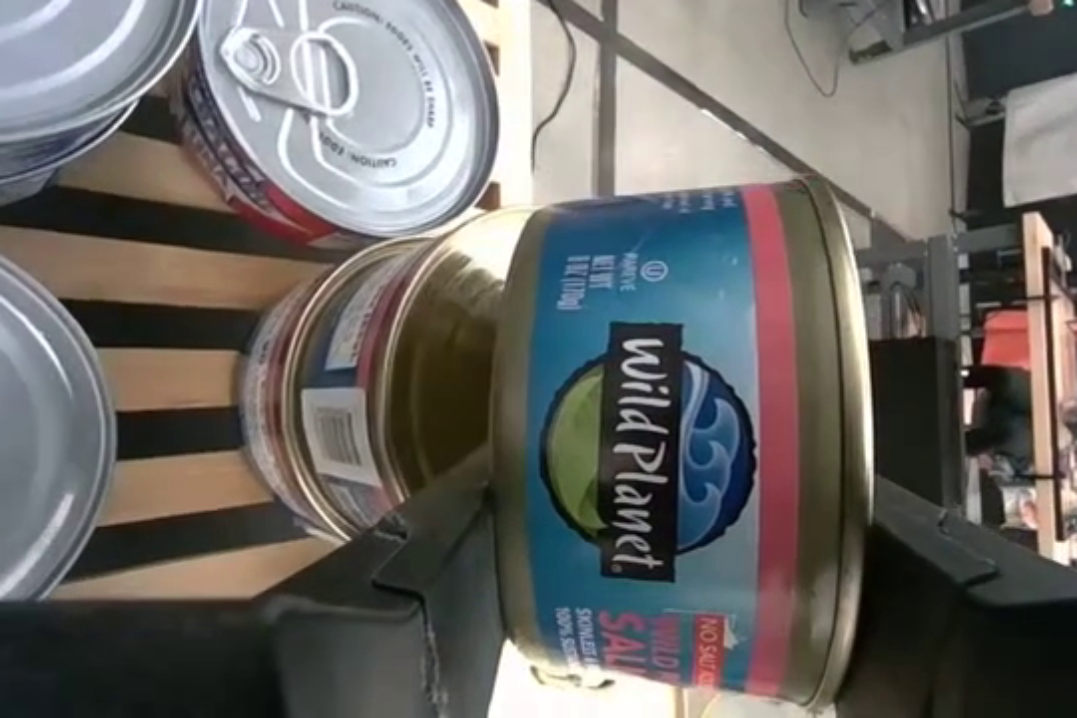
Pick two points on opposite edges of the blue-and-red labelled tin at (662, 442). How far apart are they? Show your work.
True size ≈ 4.4 cm
Edge pixels: (493, 442), (868, 442)
Size in the image = 868 − 493 = 375 px
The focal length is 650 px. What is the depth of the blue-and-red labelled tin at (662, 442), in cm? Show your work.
Distance = focal length × true size / size in the image = 650 × 4.4 / 375 = 7.6 cm
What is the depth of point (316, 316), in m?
0.149
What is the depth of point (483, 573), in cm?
7.9
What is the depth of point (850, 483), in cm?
7.3
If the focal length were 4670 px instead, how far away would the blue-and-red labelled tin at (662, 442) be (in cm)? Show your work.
Distance = focal length × true size / size in the image = 4670 × 4.4 / 375 = 54.8 cm
